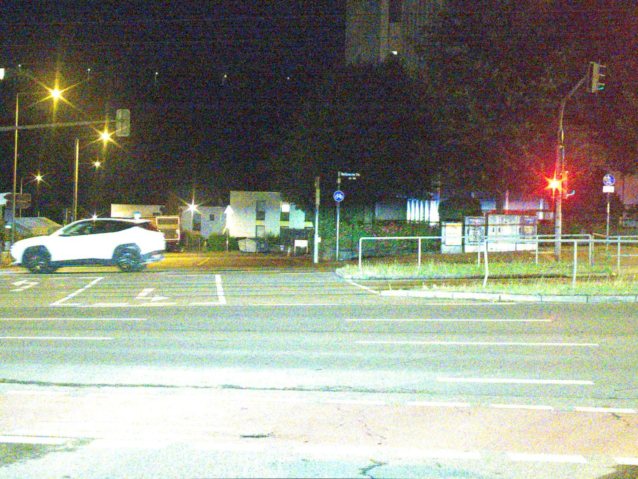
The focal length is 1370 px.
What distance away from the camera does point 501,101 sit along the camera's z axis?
52886 millimetres

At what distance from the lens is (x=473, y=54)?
54.5 metres

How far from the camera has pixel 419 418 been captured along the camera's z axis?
1099 cm

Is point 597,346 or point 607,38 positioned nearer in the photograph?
point 597,346

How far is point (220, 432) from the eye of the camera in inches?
393

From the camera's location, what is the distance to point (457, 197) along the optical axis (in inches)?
2497

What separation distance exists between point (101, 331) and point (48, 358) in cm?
344

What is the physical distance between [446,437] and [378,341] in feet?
23.7

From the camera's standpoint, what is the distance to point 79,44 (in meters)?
31.4

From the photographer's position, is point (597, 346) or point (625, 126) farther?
point (625, 126)

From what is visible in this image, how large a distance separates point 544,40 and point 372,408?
44.6 metres

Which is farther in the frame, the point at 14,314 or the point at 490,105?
the point at 490,105

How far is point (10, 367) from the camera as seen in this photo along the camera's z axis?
45.6 feet

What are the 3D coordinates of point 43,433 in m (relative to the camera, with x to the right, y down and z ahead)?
(-1.98, 1.38, 9.78)

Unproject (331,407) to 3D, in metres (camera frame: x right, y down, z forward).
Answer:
(0.11, 1.41, 11.59)

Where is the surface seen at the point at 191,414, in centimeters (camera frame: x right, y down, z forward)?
(-102, 139, 1090)

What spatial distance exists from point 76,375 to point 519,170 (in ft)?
128

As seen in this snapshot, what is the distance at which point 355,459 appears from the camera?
911 cm

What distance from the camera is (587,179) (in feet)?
169

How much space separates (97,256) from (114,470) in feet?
105

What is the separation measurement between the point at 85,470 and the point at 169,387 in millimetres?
4215

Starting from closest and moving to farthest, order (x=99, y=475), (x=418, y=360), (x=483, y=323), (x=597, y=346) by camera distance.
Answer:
1. (x=99, y=475)
2. (x=418, y=360)
3. (x=597, y=346)
4. (x=483, y=323)

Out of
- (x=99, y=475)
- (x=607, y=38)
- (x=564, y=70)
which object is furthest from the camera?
(x=607, y=38)
